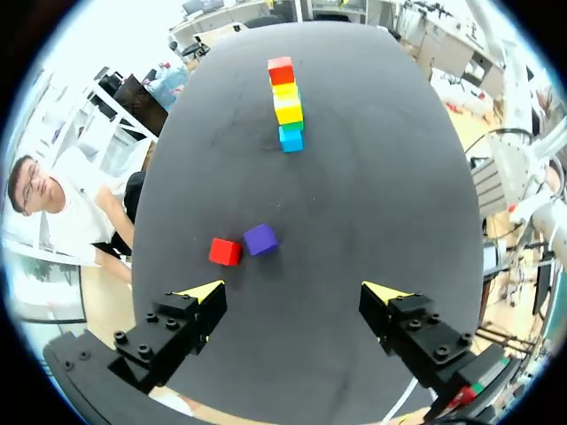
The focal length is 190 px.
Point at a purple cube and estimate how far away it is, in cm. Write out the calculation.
Pixel: (260, 239)
Edges: (247, 246), (274, 233)
Apparent size = sqrt((274 - 247)^2 + (246 - 233)^2) = 30 px
Real size: about 3.7 cm
Distance = focal length * real size / apparent size = 190 * 3.7 / 30 = 23.4 cm
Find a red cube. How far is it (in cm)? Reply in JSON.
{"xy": [225, 251], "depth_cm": 22.6}
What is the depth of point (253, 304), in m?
0.23
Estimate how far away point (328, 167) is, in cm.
26.3
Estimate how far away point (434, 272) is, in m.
0.21
